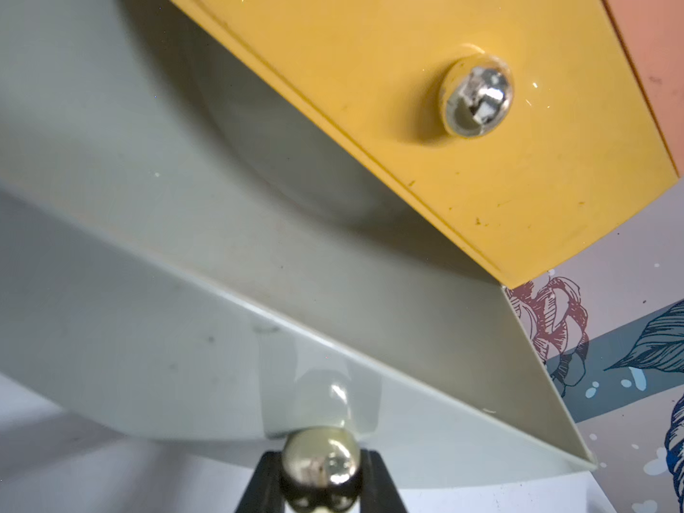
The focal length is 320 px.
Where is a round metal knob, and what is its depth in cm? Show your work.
Pixel: (477, 89)
Edges: (440, 96), (512, 96)
Size in pixels = 512 - 440 = 72 px
Actual size ~ 2.1 cm
Distance from the camera = focal length * actual size / size in pixels = 320 * 2.1 / 72 = 9.3 cm
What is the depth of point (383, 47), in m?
0.10
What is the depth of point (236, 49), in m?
0.10
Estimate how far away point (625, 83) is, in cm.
11.1
